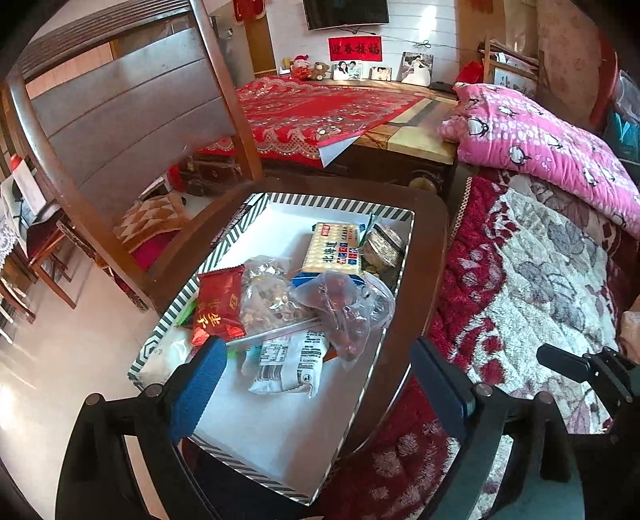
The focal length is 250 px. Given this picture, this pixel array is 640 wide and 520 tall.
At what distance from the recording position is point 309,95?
1.021 m

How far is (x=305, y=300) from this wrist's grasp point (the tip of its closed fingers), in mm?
80

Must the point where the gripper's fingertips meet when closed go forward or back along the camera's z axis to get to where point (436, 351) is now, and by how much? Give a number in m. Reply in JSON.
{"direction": "back", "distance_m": 0.038}

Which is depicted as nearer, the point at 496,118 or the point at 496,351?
the point at 496,351

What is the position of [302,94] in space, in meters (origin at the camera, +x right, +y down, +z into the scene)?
(-0.089, -0.917, 1.052)

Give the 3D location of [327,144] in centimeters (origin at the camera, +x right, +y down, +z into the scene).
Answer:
(2.2, -31.1, 55.6)

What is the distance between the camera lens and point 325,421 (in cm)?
18.3

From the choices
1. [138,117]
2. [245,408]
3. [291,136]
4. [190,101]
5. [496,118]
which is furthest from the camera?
[291,136]

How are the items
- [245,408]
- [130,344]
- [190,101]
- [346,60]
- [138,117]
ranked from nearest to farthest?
[245,408], [138,117], [190,101], [130,344], [346,60]

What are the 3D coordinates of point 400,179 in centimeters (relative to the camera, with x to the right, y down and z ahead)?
(21.7, -23.9, 59.8)

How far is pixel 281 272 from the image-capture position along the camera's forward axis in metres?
0.248

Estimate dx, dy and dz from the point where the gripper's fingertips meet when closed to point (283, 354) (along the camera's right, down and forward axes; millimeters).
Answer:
(-28, 33, 57)

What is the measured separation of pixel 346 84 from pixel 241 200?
170.7 centimetres

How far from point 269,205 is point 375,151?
34.6cm

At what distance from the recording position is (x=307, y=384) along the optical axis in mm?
163

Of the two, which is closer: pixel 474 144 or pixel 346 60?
pixel 474 144

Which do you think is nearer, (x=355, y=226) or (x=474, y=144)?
(x=355, y=226)

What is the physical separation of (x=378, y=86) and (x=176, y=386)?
1909mm

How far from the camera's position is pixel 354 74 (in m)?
1.592

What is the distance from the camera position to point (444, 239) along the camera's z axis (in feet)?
1.008

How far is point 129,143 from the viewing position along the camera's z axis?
249mm

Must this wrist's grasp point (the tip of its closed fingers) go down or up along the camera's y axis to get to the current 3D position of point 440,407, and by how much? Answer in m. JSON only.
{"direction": "down", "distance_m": 0.017}

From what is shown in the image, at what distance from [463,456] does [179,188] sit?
1.775 m

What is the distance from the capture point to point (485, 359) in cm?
20.5

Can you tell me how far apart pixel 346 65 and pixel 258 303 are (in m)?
2.235

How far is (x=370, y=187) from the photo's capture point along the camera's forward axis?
40.5cm

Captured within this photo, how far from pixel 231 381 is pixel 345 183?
0.361 m
